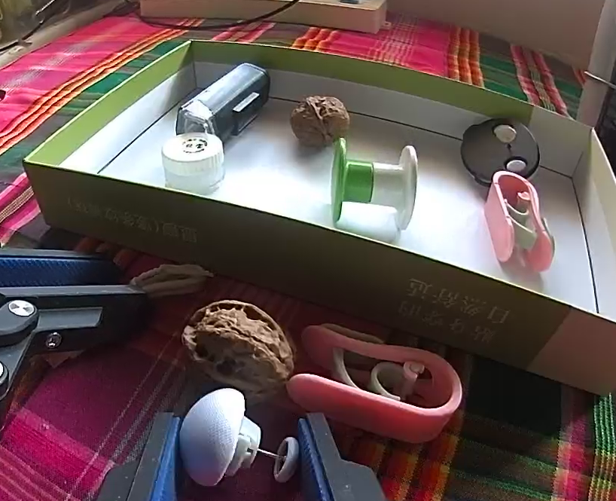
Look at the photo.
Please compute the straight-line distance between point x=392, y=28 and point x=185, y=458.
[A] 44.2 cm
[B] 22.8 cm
[A]

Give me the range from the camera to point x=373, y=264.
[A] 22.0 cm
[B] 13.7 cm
[B]

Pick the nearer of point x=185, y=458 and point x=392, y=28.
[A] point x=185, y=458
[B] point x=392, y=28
[A]

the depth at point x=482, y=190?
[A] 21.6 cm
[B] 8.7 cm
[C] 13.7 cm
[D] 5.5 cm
[A]

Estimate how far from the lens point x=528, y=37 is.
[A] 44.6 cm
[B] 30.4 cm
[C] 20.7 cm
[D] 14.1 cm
[A]

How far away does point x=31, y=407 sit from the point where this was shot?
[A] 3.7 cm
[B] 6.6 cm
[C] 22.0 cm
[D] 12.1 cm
[D]

